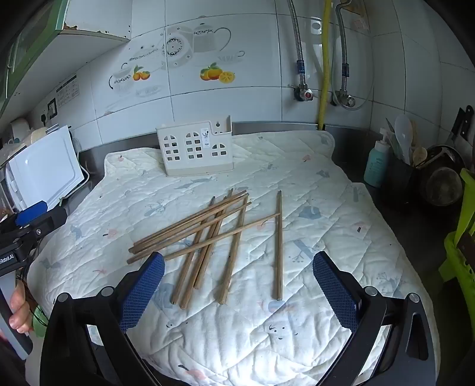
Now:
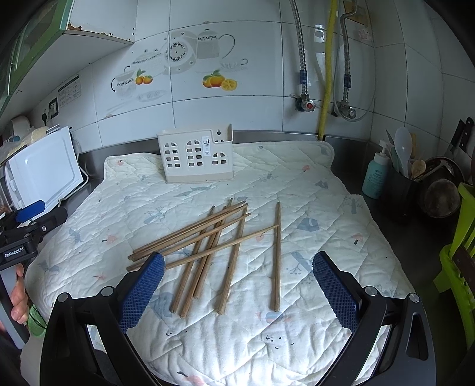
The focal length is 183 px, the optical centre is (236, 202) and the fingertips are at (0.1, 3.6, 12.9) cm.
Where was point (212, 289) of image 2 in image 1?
[213, 279]
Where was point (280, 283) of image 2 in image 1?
[282, 271]
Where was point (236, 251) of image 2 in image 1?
[237, 240]
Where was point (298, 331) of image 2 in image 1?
[302, 320]
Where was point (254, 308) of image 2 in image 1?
[256, 298]
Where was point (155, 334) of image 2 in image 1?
[155, 326]
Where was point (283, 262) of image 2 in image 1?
[285, 250]
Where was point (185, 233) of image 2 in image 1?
[186, 224]
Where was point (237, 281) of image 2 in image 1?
[238, 270]
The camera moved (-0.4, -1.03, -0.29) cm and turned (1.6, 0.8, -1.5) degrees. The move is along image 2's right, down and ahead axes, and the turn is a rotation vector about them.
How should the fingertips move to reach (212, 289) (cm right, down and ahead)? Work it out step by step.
Same point in image 1: (213, 279)
Lens distortion: small
Without the rotation = (213, 279) rotated by (-1.6, -0.8, 1.5) degrees = (208, 285)
Disparity in x = 208 − 212 = -4 px, too small to triangulate
Depth ≈ 22.3 cm
Right of the camera ≈ -3.3 cm
Down from the camera ≈ 11.6 cm
Offset = (right, down, depth) − fingertips = (-3.3, 11.6, 22.3) − (0.1, 3.6, 12.9) = (-3.4, 8.0, 9.4) cm
Is that point where the fingertips would close? no
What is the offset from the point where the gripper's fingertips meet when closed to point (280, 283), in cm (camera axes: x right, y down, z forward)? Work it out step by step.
Same point in image 1: (282, 271)
Lens distortion: small
Without the rotation = (282, 271) rotated by (-1.6, -0.8, 1.5) degrees = (278, 278)
Disparity in y = 278 − 283 = -5 px, too small to triangulate
Depth ≈ 22.4 cm
Right of the camera ≈ 5.8 cm
Down from the camera ≈ 10.9 cm
Offset = (right, down, depth) − fingertips = (5.8, 10.9, 22.4) − (0.1, 3.6, 12.9) = (5.7, 7.3, 9.5) cm
Is that point where the fingertips would close? no
